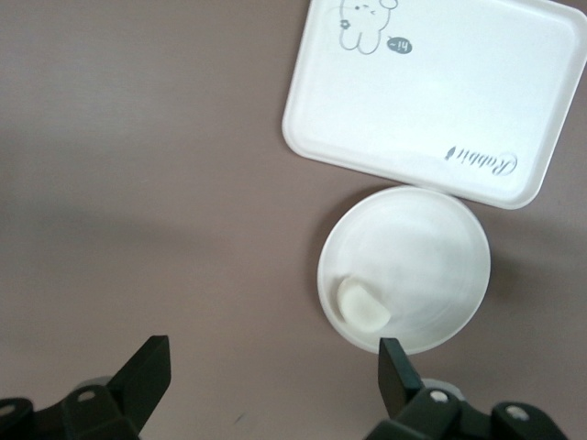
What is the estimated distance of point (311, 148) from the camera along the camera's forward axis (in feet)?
1.294

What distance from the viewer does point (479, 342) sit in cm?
45.4

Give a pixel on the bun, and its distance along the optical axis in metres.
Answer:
[364, 307], 0.424 metres

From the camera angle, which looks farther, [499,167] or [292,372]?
[292,372]

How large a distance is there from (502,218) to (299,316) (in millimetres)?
272

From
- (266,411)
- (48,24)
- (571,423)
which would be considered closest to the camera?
(48,24)

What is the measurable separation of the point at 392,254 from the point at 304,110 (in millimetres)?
194

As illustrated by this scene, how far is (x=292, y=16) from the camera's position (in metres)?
0.372

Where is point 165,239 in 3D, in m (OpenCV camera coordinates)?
(-0.149, 0.018, 0.405)

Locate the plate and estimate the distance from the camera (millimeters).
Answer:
[412,247], 423 millimeters

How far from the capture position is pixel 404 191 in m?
0.400

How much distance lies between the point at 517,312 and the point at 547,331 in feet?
0.168

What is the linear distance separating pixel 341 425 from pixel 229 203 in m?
0.323

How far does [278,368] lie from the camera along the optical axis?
44.3cm

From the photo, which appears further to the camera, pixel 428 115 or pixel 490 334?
pixel 490 334

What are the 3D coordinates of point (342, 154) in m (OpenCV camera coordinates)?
(0.052, -0.078, 0.398)

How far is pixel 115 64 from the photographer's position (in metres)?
0.370

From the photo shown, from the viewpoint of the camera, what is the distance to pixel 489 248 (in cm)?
43.2

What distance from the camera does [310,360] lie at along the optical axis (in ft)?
1.458
